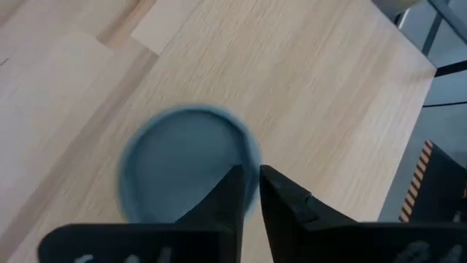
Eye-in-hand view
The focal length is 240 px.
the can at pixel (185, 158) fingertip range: 38 millimetres
